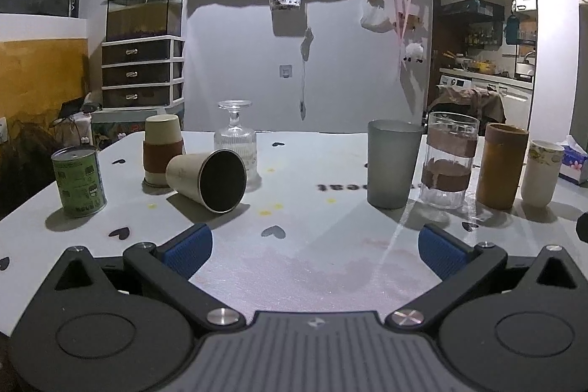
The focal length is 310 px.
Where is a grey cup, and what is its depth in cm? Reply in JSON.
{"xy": [394, 143], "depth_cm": 38.7}
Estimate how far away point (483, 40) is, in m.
2.97
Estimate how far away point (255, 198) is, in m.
0.43
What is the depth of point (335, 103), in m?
1.38
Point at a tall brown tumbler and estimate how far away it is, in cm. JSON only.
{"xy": [505, 144], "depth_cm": 38.8}
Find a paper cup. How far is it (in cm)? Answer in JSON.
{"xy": [212, 179], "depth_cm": 40.4}
